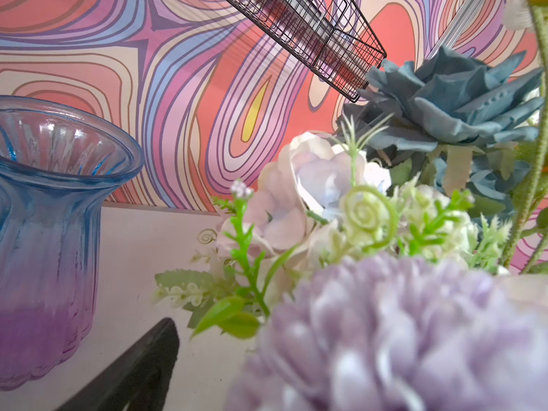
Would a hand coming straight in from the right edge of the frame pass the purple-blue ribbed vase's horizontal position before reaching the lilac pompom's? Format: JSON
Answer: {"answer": "no"}
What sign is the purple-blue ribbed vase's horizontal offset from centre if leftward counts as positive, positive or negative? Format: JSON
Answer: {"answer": "positive"}
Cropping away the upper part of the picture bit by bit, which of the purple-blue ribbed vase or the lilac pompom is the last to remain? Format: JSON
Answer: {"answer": "the lilac pompom"}
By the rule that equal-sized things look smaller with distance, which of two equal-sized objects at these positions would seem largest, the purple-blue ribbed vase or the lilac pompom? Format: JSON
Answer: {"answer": "the lilac pompom"}
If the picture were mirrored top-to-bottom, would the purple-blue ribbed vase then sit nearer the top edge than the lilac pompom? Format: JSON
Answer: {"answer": "no"}
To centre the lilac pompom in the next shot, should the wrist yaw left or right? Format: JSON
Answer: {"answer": "right"}
